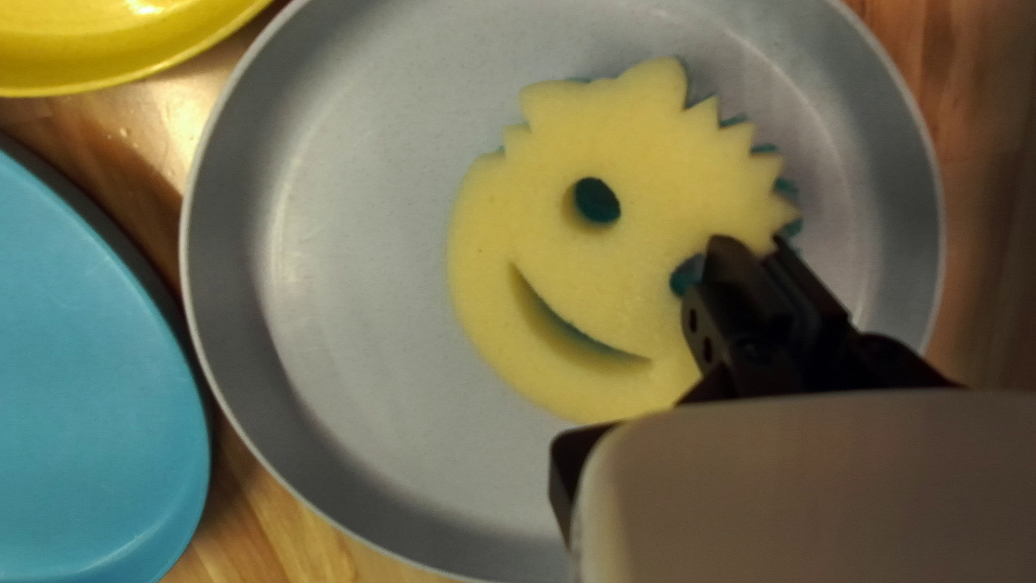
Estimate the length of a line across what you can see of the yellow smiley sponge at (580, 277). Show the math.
Actual span: about 9.2 cm
Edge pixels: (513, 387), (686, 107)
Apparent span = sqrt((686 - 513)^2 + (387 - 107)^2) = 329 px
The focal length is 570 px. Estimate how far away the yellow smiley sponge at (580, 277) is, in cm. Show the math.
Distance = focal length * actual span / apparent span = 570 * 9.2 / 329 = 15.9 cm
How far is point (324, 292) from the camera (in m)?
0.211
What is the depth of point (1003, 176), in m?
0.199
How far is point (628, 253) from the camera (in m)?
0.154
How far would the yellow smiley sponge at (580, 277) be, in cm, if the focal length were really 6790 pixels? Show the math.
Distance = focal length * actual span / apparent span = 6790 * 9.2 / 329 = 189.9 cm
